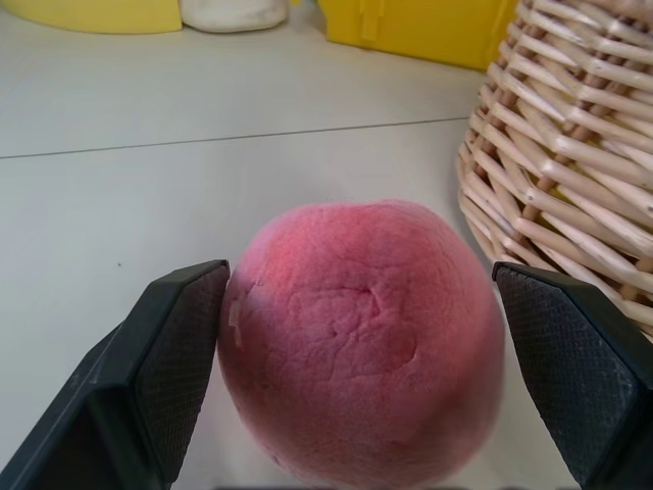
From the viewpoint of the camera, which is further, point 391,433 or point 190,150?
point 190,150

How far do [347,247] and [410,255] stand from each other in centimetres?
1.3

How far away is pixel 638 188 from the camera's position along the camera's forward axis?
104 millimetres

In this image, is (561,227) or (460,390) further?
(561,227)

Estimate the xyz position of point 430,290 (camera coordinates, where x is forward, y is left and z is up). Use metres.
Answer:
(0.079, -0.020, -0.009)

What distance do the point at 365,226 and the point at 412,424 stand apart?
0.039 m

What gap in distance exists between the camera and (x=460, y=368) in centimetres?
7.8

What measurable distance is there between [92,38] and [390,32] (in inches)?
8.47

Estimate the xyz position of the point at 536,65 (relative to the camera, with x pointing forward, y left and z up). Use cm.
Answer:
(12.9, -6.7, 5.8)

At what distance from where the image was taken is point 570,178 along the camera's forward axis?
0.384ft

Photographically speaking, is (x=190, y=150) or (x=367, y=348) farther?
(x=190, y=150)

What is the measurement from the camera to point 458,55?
0.930ft

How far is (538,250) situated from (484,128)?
0.167 ft

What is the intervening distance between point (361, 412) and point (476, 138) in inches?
5.14

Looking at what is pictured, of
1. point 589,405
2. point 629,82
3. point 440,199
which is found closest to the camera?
point 589,405

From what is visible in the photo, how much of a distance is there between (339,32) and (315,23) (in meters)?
0.054

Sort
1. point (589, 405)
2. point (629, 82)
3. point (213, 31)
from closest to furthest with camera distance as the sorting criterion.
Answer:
1. point (589, 405)
2. point (629, 82)
3. point (213, 31)

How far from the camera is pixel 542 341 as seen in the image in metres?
0.079

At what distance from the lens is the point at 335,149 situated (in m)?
0.212

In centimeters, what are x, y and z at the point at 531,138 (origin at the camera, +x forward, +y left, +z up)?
(13.2, -6.7, 3.6)

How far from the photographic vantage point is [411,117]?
242 mm

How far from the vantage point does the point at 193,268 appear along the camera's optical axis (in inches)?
3.54

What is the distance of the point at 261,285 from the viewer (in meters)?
0.085
